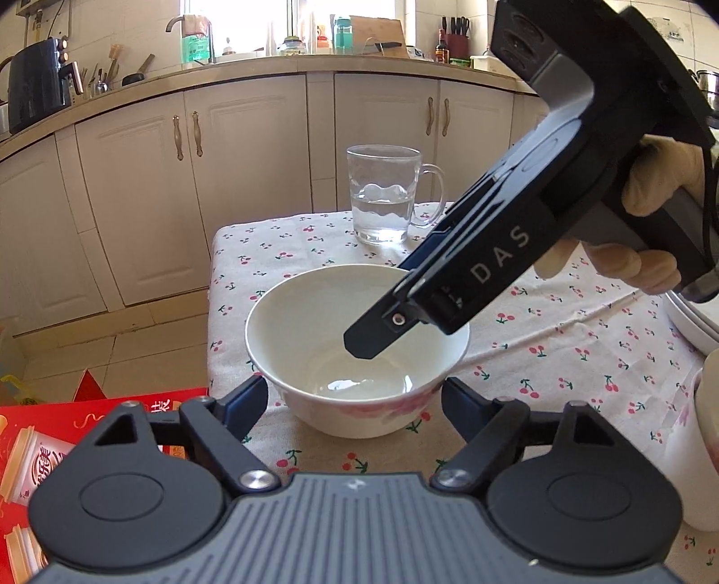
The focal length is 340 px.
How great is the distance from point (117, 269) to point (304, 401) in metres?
1.160

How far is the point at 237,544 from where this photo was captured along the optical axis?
39 millimetres

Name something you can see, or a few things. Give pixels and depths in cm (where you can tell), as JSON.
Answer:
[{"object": "white bowl", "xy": [315, 324], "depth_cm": 19.6}, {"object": "glass mug", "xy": [382, 198]}]

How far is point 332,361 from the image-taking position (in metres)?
0.197

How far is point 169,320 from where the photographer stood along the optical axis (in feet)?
3.681

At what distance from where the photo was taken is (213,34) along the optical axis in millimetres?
931

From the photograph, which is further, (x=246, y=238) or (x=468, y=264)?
(x=246, y=238)

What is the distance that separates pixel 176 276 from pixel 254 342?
1.073m

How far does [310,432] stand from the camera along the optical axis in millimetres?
168

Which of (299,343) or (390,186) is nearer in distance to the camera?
(299,343)

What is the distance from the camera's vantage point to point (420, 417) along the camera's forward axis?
0.175 meters

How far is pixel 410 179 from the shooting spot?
0.322m

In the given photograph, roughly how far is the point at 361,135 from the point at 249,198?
42.1 cm

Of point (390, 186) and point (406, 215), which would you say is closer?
point (390, 186)

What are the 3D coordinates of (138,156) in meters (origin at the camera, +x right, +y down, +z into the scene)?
(-0.657, -0.441, 0.786)

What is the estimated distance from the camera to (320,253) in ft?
1.110

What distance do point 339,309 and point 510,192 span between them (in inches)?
5.18

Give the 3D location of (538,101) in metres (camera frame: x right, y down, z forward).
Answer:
(0.695, -0.767, 0.972)
